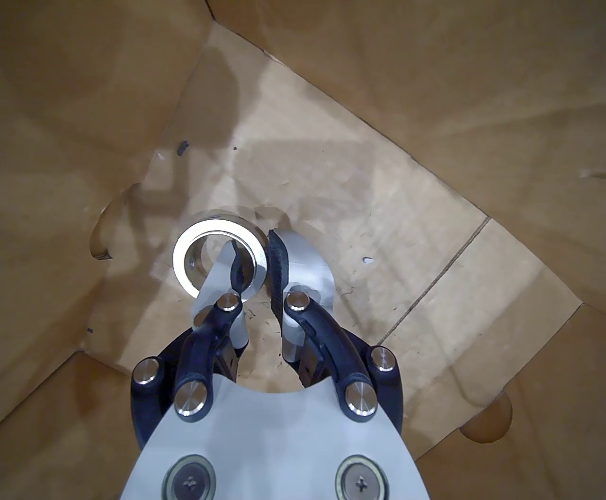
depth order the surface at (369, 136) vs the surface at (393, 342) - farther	the surface at (393, 342)
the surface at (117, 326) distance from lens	5.3 inches
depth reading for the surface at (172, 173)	4.4 inches
